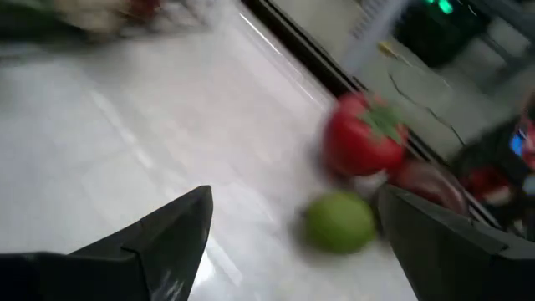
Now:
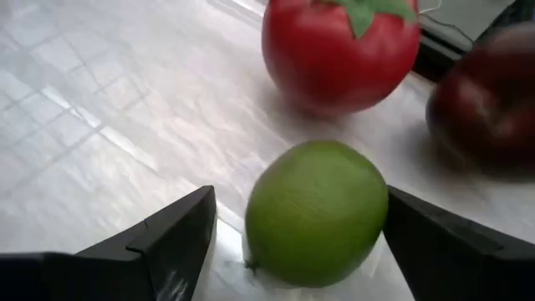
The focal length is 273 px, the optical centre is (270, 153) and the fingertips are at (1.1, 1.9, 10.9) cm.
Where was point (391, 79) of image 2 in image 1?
[382, 166]
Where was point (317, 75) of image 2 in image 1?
[347, 152]
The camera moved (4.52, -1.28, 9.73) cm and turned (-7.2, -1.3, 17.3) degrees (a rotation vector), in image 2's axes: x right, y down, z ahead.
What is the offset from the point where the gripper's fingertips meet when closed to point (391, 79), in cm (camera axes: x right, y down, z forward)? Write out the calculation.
Match in image 1: (382, 166)
Lens distortion: small
Corrected for the turn = (382, 166) rotated by (7.2, 1.3, -17.3) degrees = (384, 97)
Disparity in y = 97 − 79 = 18 px
Pixels from centre = 97 − 153 = -56 px
Depth = (focal length × move down − pixels from centre × move ahead) / disparity = (273 × (-1.28) − (-56) × 9.73) / 18 = (-349.44 − (-544.88)) / 18 = 195.44 / 18 = 10.9 cm
Right of the camera = (x − centre x) × depth / focal length = (391 − 270) × 10.9 / 273 = 4.8 cm
Down from the camera = (y − centre y) × depth / focal length = (79 − 153) × 10.9 / 273 = -3.0 cm
From the fingertips = (right, down, depth) − fingertips = (4.8, -3.0, 10.9) − (1.1, 1.9, 10.9) = (3.7, -4.9, 0.0) cm
If I closed now, would that point be between the fingertips? no
